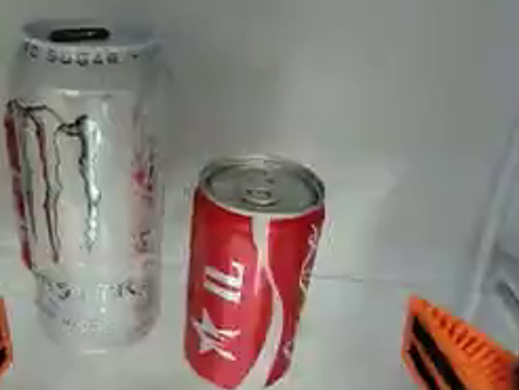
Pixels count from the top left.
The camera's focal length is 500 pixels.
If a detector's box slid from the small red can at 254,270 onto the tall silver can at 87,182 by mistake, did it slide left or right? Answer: Left
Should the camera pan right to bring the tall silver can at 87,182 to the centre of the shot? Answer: No
